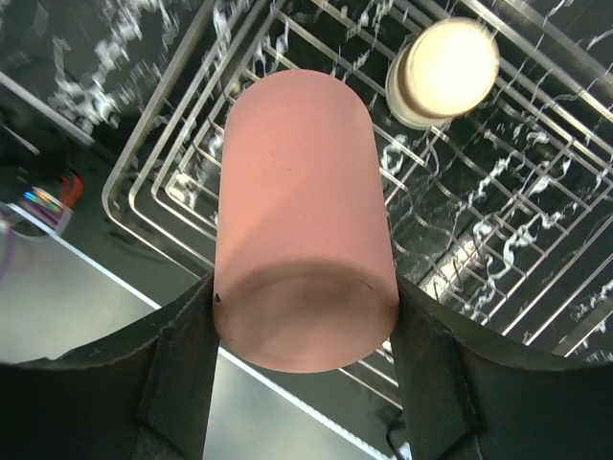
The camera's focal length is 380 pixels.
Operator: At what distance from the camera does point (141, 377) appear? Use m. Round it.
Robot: 0.07 m.
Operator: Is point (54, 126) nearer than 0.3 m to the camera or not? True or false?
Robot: False.
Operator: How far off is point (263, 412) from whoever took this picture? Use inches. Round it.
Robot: 19 in.
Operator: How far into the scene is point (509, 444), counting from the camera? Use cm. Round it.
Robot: 6 cm.
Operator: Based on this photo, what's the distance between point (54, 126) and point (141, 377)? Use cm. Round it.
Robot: 43 cm.
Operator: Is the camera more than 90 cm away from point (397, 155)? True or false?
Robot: False.
